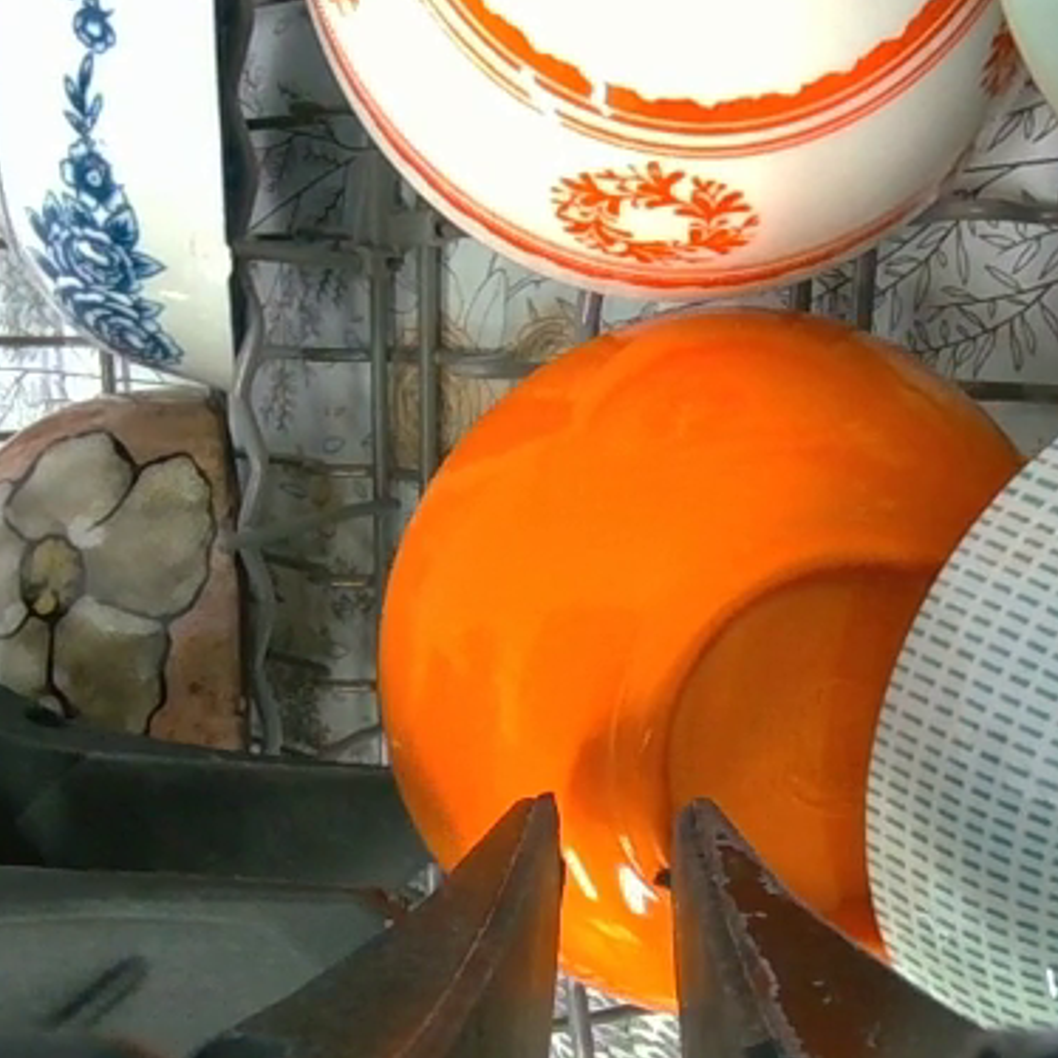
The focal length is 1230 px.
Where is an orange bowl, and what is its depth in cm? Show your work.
Location: (702, 504)
Endpoints: (572, 974), (767, 312)
Apparent size = sqrt((767 - 572)**2 + (974 - 312)**2) = 690 px
Physical size ~ 9.6 cm
Distance = focal length * physical size / apparent size = 1230 * 9.6 / 690 = 17.1 cm
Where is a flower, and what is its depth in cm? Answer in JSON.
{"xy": [94, 530], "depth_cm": 25.5}
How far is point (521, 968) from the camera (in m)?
0.11
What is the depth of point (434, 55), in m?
0.15
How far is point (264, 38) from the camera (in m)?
0.30
